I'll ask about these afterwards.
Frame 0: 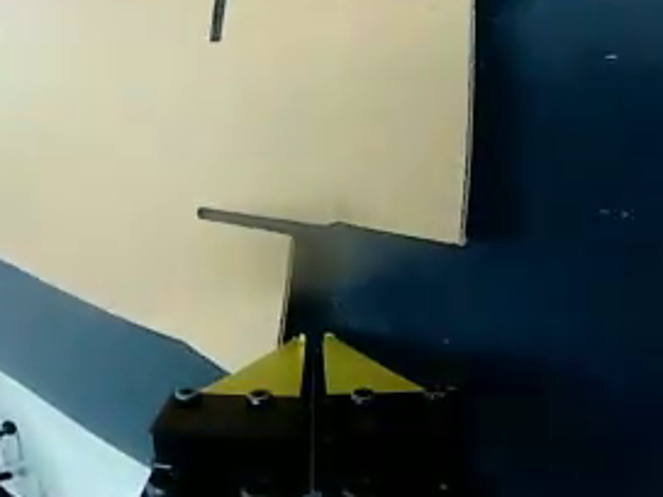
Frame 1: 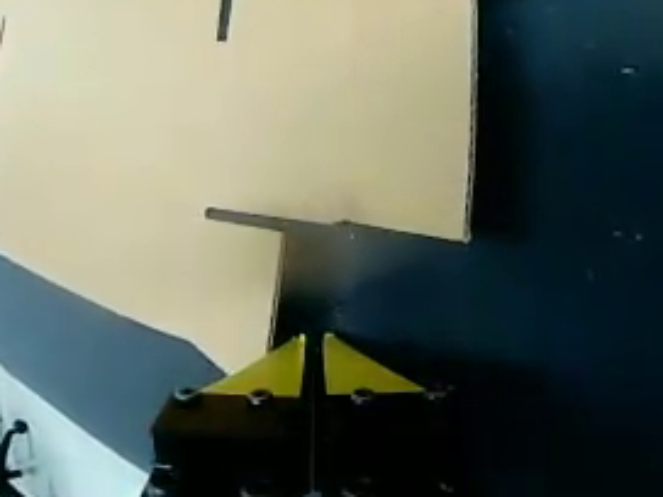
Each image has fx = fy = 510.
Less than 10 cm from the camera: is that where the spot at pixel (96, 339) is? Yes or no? no
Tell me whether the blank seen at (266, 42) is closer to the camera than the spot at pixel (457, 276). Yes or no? no
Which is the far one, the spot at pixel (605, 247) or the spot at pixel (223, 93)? the spot at pixel (223, 93)
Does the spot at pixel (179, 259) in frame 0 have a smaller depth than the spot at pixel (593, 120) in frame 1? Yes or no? no
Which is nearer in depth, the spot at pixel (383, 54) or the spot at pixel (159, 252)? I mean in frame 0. the spot at pixel (383, 54)
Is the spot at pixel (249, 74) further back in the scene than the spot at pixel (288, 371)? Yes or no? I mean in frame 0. yes
